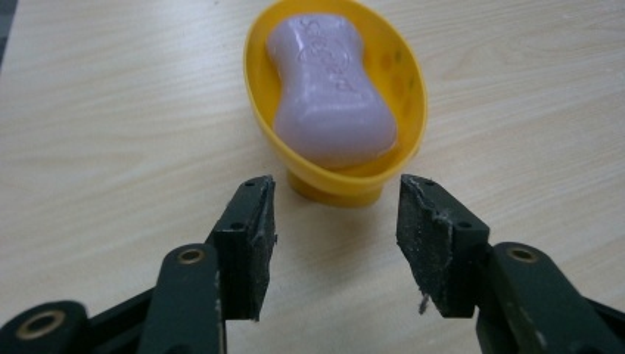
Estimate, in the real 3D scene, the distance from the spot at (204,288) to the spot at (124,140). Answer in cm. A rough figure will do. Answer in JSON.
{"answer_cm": 16}
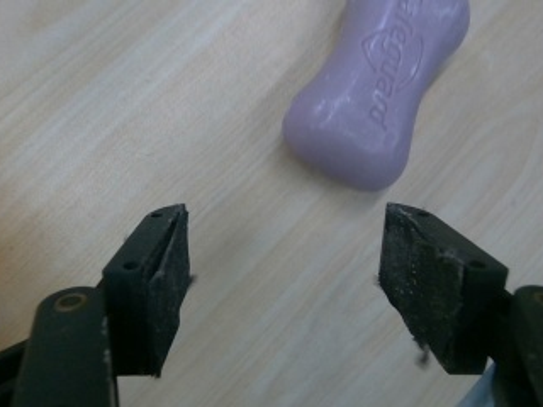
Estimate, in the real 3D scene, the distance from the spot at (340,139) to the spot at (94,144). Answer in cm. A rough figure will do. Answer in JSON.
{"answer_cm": 10}
